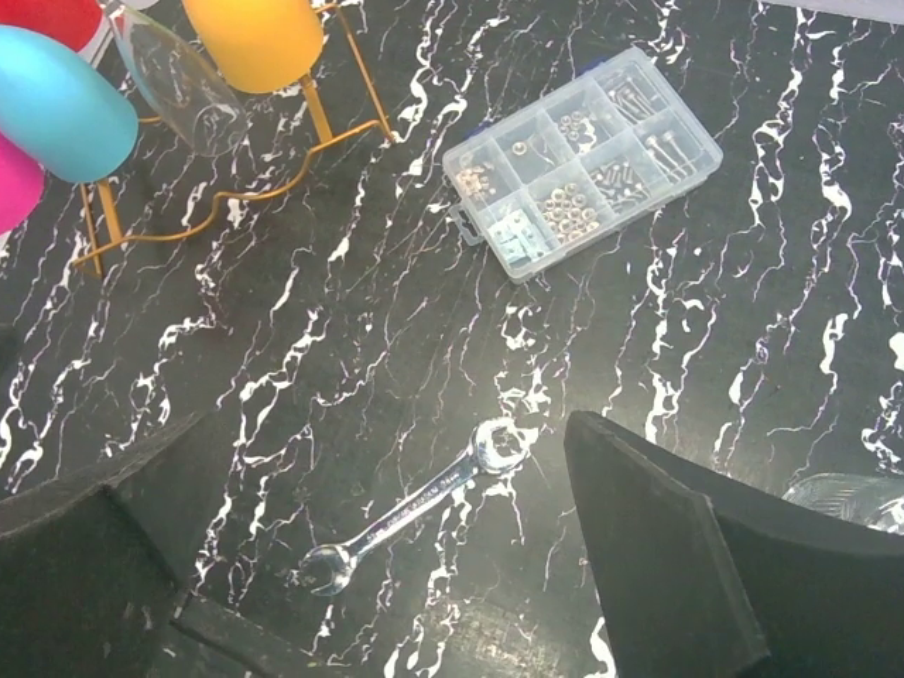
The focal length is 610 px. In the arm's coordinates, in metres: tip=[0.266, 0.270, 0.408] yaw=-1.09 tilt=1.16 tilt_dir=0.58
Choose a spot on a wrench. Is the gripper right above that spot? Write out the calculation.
Wrench: pixel (480, 459)
Going straight down, the gripper lands at: (500, 488)
Gap right in the image ~ -0.015 m
Gap up in the image ~ 0.024 m
Image right, in the arm's axes = (cos(yaw), sin(yaw)) = (cos(-1.09), sin(-1.09)) = (0.462, -0.887)
Image up, in the arm's axes = (-sin(yaw), cos(yaw)) = (0.887, 0.462)
Move = gap right * image right + gap up * image up = -0.015 * (0.462, -0.887) + 0.024 * (0.887, 0.462) = (0.014, 0.024) m
Target = tip + move = (0.266, 0.270) + (0.014, 0.024) = (0.280, 0.294) m
Distance to move = sqrt(0.014**2 + 0.024**2) = 0.028 m
Lined up (within 0.02 m)? 0.028 >= 0.02, so no
